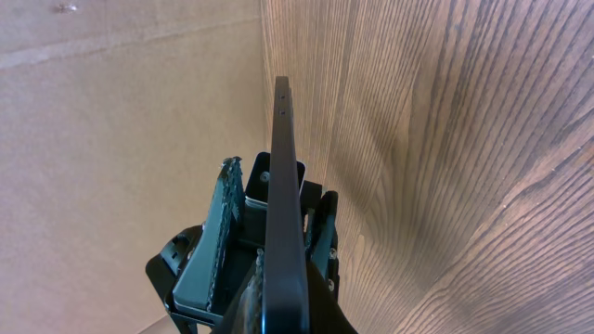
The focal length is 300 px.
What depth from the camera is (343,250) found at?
0.55 m

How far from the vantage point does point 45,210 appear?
38.5 cm

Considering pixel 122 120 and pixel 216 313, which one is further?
pixel 122 120

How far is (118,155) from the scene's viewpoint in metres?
0.41

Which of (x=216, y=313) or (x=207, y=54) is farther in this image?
(x=207, y=54)

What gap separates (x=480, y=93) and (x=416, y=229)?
18.9 cm

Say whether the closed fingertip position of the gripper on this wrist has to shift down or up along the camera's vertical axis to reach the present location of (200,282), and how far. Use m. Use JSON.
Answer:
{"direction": "down", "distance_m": 0.027}

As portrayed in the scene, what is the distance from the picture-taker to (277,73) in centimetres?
46.0

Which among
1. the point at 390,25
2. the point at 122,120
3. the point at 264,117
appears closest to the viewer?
the point at 390,25

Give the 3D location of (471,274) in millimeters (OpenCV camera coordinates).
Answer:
(200, 122, 338)

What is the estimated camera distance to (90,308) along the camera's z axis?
1.766ft

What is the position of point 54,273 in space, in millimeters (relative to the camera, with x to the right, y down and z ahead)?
(-359, 161, 446)

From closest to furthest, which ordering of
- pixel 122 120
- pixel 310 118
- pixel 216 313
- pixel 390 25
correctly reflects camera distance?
pixel 216 313
pixel 390 25
pixel 122 120
pixel 310 118

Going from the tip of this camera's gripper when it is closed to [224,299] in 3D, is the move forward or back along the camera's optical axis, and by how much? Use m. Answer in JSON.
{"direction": "forward", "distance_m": 0.078}

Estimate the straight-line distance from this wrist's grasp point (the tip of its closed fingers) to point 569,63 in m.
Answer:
0.23

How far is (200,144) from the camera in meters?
0.49

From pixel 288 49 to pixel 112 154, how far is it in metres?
0.28

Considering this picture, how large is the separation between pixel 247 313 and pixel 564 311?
13.62 inches

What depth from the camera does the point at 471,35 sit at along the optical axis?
0.23 m

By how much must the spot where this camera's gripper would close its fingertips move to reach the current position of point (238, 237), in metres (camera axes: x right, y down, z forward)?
(-0.036, 0.013, 0.104)

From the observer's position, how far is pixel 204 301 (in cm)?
15.8

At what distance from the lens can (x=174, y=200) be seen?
52.5cm

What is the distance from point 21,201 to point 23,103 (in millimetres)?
129

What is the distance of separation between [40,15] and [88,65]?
57 millimetres

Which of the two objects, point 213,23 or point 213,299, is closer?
point 213,299

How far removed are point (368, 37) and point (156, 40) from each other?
0.25m

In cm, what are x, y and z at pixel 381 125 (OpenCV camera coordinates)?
(10.0, -4.6, 34.4)
